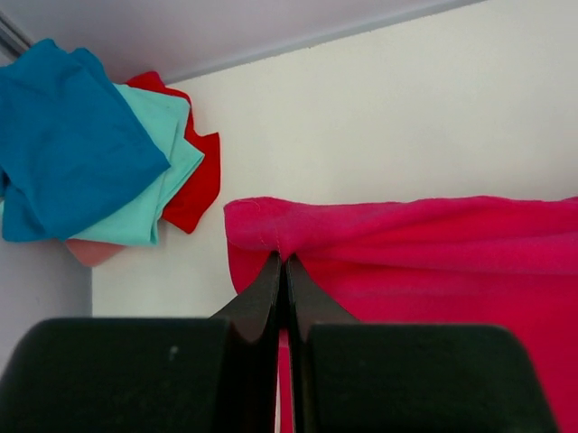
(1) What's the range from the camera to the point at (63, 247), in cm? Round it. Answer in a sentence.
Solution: The z-distance from the camera to the point at (63, 247) is 48 centimeters.
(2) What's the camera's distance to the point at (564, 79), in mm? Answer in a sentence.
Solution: The range from the camera to the point at (564, 79) is 476 millimeters.
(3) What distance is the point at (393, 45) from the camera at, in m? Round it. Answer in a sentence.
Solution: From where the picture was taken, the point at (393, 45) is about 0.54 meters away.
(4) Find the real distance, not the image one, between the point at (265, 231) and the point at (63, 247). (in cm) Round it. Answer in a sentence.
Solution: Going straight from the point at (265, 231) to the point at (63, 247) covers 43 centimeters.
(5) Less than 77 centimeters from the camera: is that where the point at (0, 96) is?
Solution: yes
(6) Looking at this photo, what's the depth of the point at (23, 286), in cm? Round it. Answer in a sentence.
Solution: The camera sees the point at (23, 286) at a depth of 41 centimeters.
